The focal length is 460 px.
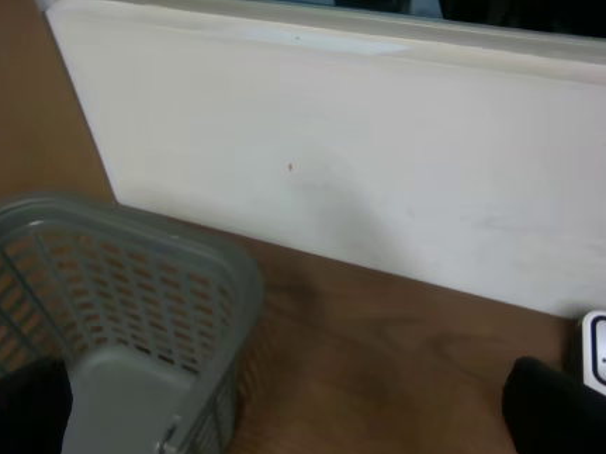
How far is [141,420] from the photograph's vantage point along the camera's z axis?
55.4cm

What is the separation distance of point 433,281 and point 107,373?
1.622 feet

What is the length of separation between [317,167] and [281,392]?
30.8cm

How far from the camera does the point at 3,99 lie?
1.839 feet

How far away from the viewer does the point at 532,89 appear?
47.9 cm

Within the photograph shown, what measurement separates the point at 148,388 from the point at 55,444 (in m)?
0.539

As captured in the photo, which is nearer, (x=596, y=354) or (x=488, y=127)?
(x=488, y=127)

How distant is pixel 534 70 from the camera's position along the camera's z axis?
469mm

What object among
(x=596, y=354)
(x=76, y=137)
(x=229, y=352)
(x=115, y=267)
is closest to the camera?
(x=229, y=352)

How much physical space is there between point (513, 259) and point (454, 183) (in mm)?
151

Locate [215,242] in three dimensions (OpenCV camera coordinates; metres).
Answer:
(-0.080, 0.014, 0.415)

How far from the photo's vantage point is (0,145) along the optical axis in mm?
573

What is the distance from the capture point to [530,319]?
68.7cm

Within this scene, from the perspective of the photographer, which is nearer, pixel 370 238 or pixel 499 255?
pixel 499 255

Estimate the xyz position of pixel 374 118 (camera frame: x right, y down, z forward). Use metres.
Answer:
(0.087, -0.132, 0.561)

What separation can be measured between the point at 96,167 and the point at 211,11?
0.356 meters

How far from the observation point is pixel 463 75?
49.0cm

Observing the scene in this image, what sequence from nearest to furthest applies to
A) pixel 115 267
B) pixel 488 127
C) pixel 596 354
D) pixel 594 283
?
1. pixel 115 267
2. pixel 488 127
3. pixel 596 354
4. pixel 594 283

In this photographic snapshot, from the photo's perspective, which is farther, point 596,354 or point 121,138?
point 121,138

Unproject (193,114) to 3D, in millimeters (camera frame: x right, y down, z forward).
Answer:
(-158, -161, 646)

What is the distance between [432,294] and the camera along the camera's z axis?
0.716 meters

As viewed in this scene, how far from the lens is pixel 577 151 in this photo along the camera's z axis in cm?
50.9

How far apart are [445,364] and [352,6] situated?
47.7 centimetres
